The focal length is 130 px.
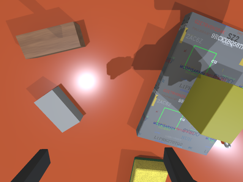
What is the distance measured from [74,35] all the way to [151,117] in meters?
0.19

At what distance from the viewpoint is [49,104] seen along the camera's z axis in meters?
0.23

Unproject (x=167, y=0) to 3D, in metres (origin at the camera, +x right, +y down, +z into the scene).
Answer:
(0.072, -0.144, 0.199)

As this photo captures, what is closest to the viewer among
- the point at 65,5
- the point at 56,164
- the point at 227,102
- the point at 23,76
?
the point at 227,102

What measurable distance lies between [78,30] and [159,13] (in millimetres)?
135

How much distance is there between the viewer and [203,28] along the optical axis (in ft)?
0.63

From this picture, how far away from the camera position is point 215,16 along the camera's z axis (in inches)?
8.13

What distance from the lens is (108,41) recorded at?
0.22m

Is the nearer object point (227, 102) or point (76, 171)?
point (227, 102)

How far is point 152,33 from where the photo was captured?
21.4 cm

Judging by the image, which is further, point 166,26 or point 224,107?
point 166,26

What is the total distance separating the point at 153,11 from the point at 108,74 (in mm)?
128

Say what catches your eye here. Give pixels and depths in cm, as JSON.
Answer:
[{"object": "bolt", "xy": [227, 145], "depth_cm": 27.9}, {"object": "block", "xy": [59, 109], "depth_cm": 23.3}, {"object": "book", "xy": [179, 74], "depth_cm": 21.5}, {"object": "sponge", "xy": [148, 170], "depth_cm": 26.9}]

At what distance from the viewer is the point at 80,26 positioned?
0.691 feet

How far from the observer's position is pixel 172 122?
24.5 cm

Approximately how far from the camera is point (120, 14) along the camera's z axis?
0.674 feet

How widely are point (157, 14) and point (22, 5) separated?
21.8 cm

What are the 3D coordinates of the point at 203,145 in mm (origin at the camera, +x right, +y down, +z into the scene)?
(170, 113, 262)
